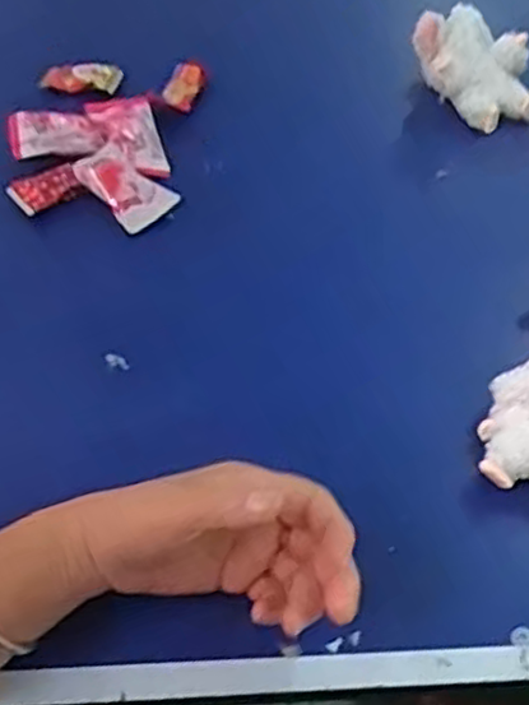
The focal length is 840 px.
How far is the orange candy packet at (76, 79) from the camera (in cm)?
72.6
